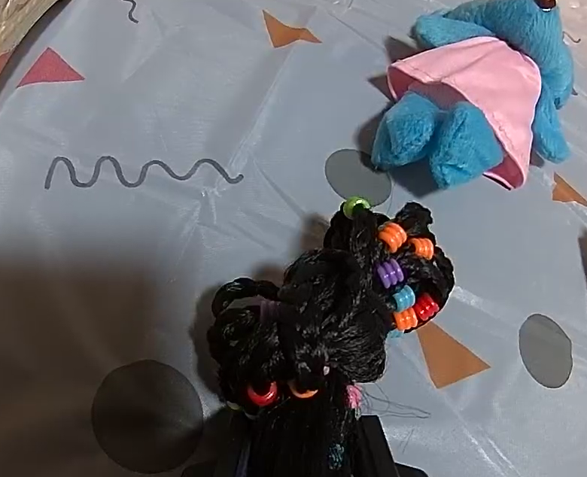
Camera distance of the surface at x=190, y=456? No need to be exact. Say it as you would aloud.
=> eleven centimetres
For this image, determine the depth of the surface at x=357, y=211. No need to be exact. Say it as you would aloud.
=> thirteen centimetres
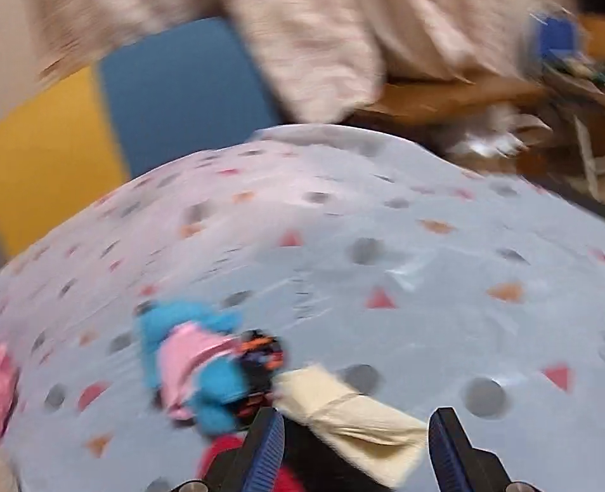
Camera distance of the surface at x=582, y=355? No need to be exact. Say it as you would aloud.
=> twenty-three centimetres
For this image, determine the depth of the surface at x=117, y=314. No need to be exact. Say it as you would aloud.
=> forty-three centimetres
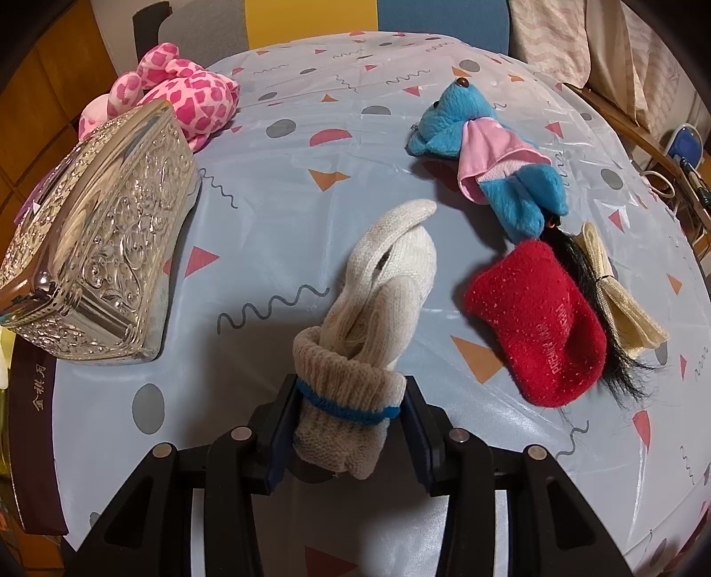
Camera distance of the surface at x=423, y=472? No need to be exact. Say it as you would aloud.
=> seven centimetres
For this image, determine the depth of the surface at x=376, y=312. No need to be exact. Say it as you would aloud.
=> ten centimetres
